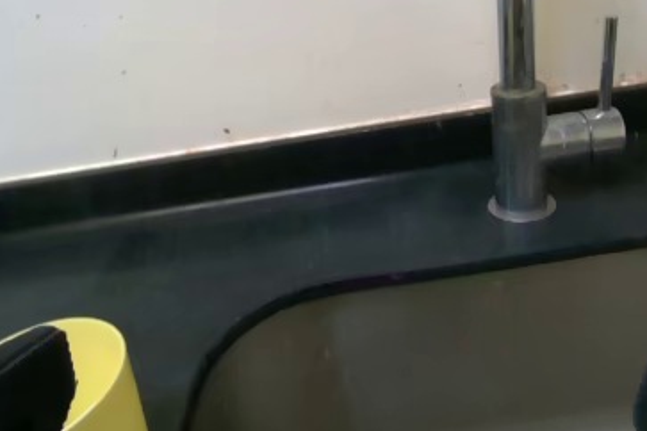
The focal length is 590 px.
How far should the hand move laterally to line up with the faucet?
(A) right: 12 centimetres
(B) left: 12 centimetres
A
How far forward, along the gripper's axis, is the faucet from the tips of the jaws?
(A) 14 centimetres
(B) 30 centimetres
B
